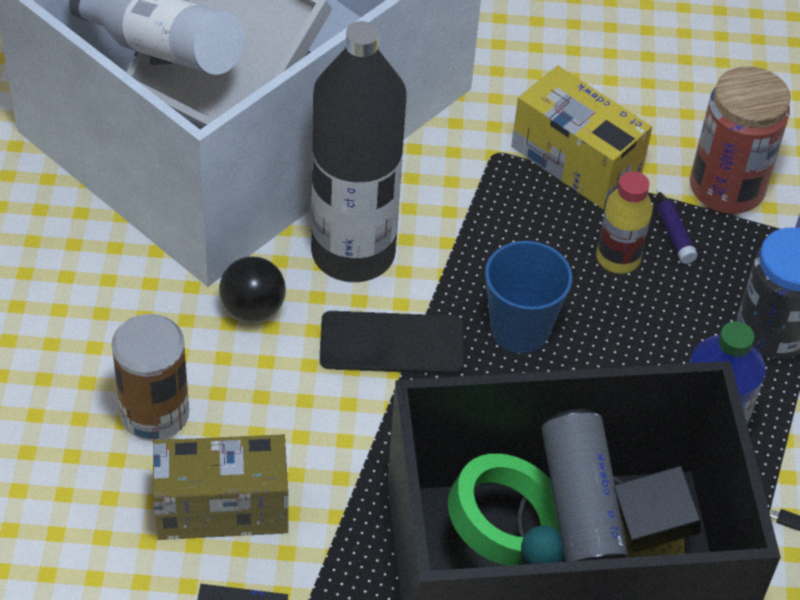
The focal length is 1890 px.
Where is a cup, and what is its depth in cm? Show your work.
Location: (528, 286)
Endpoints: (498, 343), (542, 244)
Size in pixels = √((542 - 498)² + (343 - 244)²) = 108 px
Actual size ≈ 10.8 cm
Depth = focal length · actual size / size in pixels = 1890 · 10.8 / 108 = 189.0 cm
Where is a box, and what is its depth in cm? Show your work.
Location: (579, 134)
Endpoints: (553, 175), (606, 96)
Size in pixels = √((606 - 553)² + (175 - 96)²) = 95 px
Actual size ≈ 10.1 cm
Depth = focal length · actual size / size in pixels = 1890 · 10.1 / 95 = 200.9 cm
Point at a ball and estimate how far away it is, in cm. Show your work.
Location: (252, 289)
Endpoints: (219, 289), (285, 289)
Size in pixels = 285 - 219 = 66 px
Actual size ≈ 6.5 cm
Depth = focal length · actual size / size in pixels = 1890 · 6.5 / 66 = 186.1 cm
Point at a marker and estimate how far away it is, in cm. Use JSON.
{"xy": [675, 229], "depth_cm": 197.6}
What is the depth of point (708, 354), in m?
1.743
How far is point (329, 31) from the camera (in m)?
2.153
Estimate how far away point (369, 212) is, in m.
1.852
